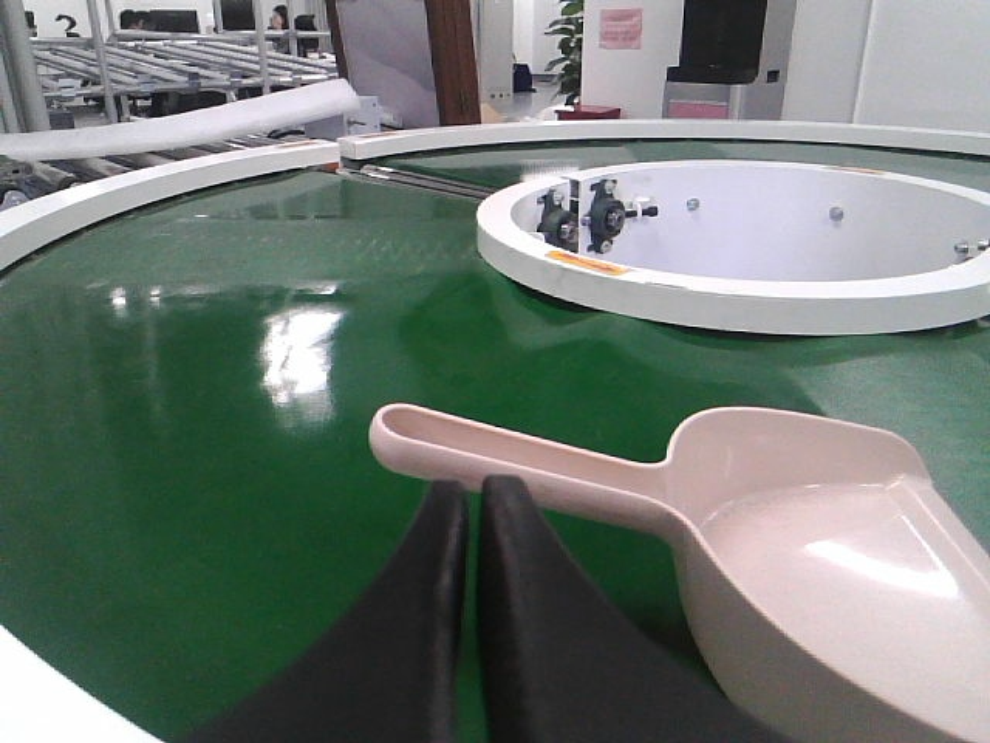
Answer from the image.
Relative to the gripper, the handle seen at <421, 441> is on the left.
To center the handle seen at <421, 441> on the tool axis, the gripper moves 2 cm left and 7 cm down.
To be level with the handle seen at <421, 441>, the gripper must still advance 15 cm.
